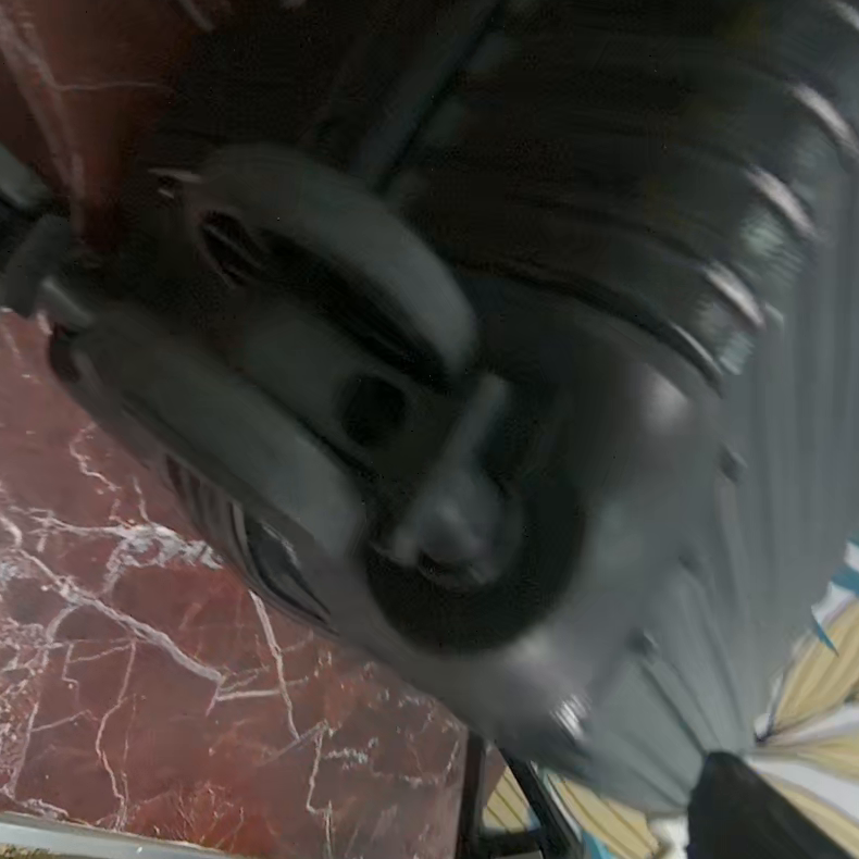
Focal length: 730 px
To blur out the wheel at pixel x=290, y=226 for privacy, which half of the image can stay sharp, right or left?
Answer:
right
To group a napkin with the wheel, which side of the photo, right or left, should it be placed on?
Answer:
left
